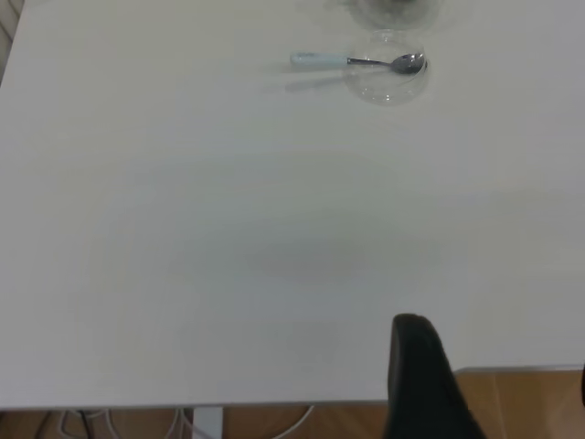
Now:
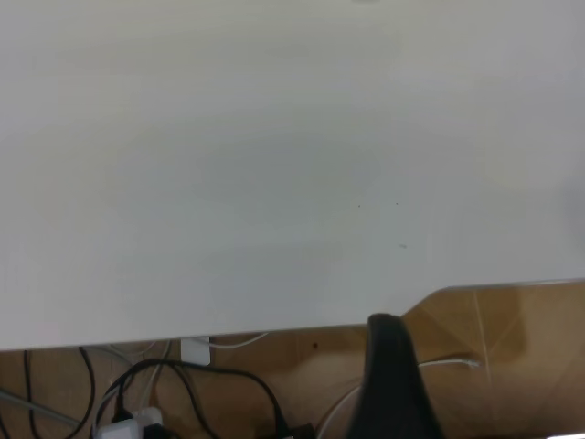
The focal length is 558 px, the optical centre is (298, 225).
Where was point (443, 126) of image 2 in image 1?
[461, 214]
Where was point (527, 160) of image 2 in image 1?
[542, 248]
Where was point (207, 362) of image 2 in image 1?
out of view
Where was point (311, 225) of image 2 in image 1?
[333, 300]
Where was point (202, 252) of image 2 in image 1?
[228, 321]
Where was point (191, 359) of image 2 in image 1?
out of view
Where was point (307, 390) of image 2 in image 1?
out of view
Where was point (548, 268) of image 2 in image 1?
[567, 353]
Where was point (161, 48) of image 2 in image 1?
[204, 137]
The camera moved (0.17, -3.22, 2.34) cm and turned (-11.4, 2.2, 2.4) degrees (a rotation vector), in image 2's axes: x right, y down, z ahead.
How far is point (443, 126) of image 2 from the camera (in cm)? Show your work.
Same point in image 1: (461, 214)
Lens distortion: small
Corrected for the turn = (461, 214) rotated by (11.4, -2.2, -2.4) degrees = (439, 95)
Parallax in y = 95 - 126 = -31 px
Pixels from centre = 95 - 225 = -130 px
Depth = (focal length * move down - pixels from centre * move ahead) / parallax = (558 * (-3.22) - (-130) * 2.34) / (-31) = (-1796.76 - (-304.2)) / (-31) = -1492.56 / (-31) = 48.1 cm
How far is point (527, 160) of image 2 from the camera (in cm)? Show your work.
Same point in image 1: (542, 248)
Lens distortion: small
Corrected for the turn = (542, 248) rotated by (11.4, -2.2, -2.4) degrees = (518, 127)
Parallax in y = 127 - 160 = -33 px
Pixels from centre = 127 - 225 = -98 px
Depth = (focal length * move down - pixels from centre * move ahead) / parallax = (558 * (-3.22) - (-98) * 2.34) / (-33) = (-1796.76 - (-229.32)) / (-33) = -1567.44 / (-33) = 47.5 cm
